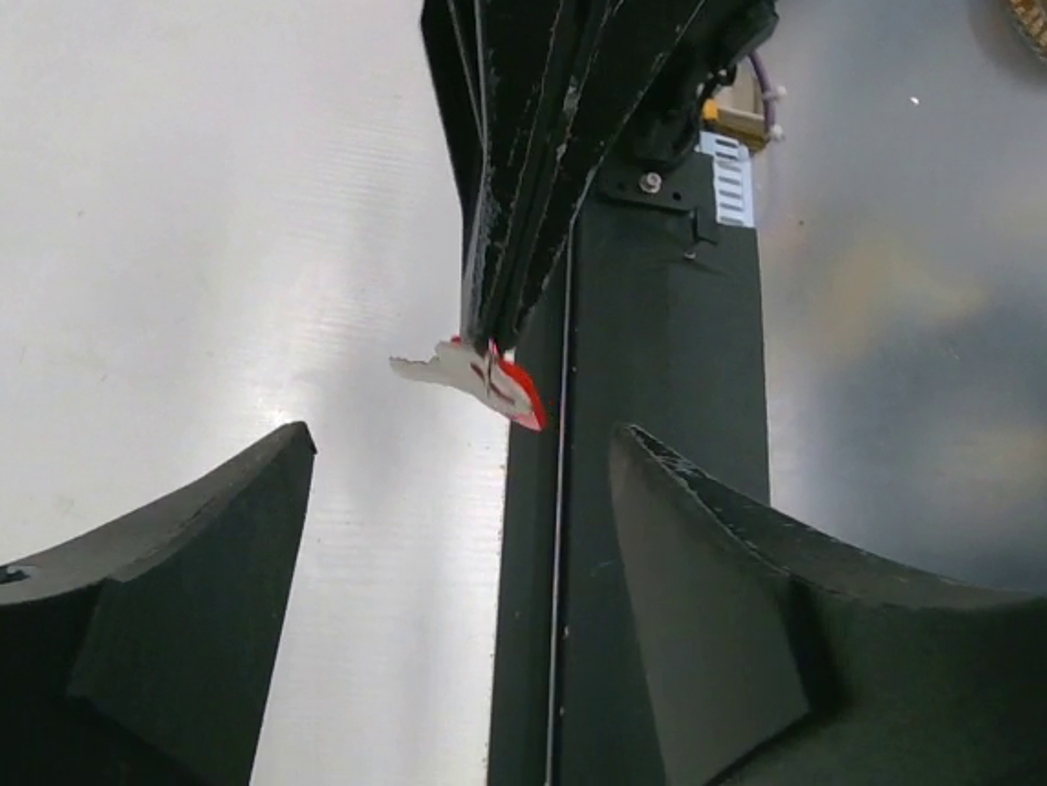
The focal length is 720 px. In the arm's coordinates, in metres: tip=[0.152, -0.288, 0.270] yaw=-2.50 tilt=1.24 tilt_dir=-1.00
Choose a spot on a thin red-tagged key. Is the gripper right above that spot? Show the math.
Thin red-tagged key: pixel (491, 382)
Going straight down, the gripper lands at: (363, 548)
Gap right in the picture ≈ 0.008 m
Gap up in the picture ≈ 0.014 m
Picture right, in the arm's axes = (cos(yaw), sin(yaw)) = (cos(-2.50), sin(-2.50)) = (-0.801, -0.598)
Picture up, in the arm's axes = (-sin(yaw), cos(yaw)) = (0.598, -0.801)
Move = gap right × picture right + gap up × picture up = 0.008 × (-0.801, -0.598) + 0.014 × (0.598, -0.801) = (0.002, -0.016) m
New position = tip + move = (0.152, -0.288) + (0.002, -0.016) = (0.154, -0.304) m
Distance to move = √(0.002² + (-0.016)²) = 0.016 m
Lined up (within 0.02 m)? 0.016 < 0.02, so yes
